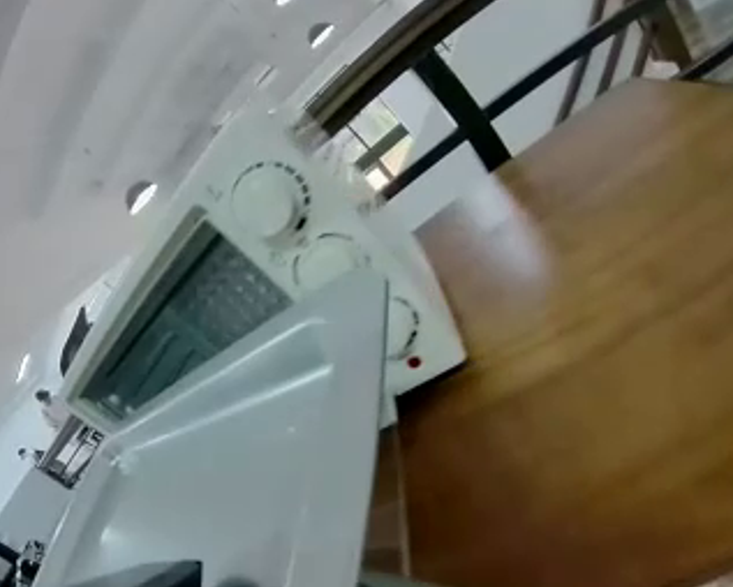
Question: Camera distance of the spot at pixel [264, 259] in centimetres? Leave out the unit.
Answer: 25.3

Question: Report the depth value at the spot at pixel [317, 114]. (Unit: centimetres) Leave out the unit.
Answer: 69.3

Question: From where the camera stands, is the spot at pixel [514, 243] or the spot at pixel [505, 146] closer?
Answer: spot at pixel [514, 243]

Question: quick q: the spot at pixel [107, 149] under 200 cm from the cam?
Answer: no

Question: Estimate the distance between the camera and the spot at pixel [507, 213]. (Unit: centimetres) Leave out the unit.
Answer: 49.0

Question: Could you estimate how far the spot at pixel [519, 199] is from the camera in centimetres? Leave out the unit.
Answer: 49.6

Question: Can you estimate how far the spot at pixel [519, 199] is from the spot at pixel [107, 149] in centimetres? Leave out the unit.
Answer: 518.5

